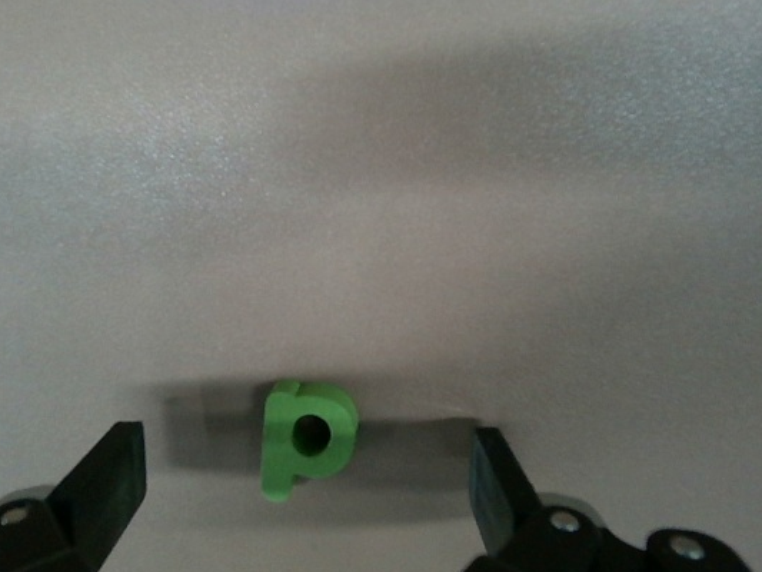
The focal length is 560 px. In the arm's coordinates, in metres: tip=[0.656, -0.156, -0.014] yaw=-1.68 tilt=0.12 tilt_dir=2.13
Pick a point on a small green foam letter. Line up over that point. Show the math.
Small green foam letter: pixel (312, 416)
Where the gripper would land: (308, 452)
Error right in the picture: about 0.002 m
Error up in the picture: about 0.015 m
Picture right, in the arm's axes = (cos(yaw), sin(yaw)) = (cos(-1.68), sin(-1.68)) = (-0.109, -0.994)
Picture up, in the arm's axes = (-sin(yaw), cos(yaw)) = (0.994, -0.109)
Move = error right * picture right + error up * picture up = 0.002 * (-0.109, -0.994) + 0.015 * (0.994, -0.109) = (0.015, -0.004) m
Goal = tip + move = (0.656, -0.156) + (0.015, -0.004) = (0.671, -0.160) m
Distance to move = sqrt(0.015^2 + (-0.004)^2) = 0.016 m
Already lined up (within 0.02 m)? 0.016 < 0.02, so yes
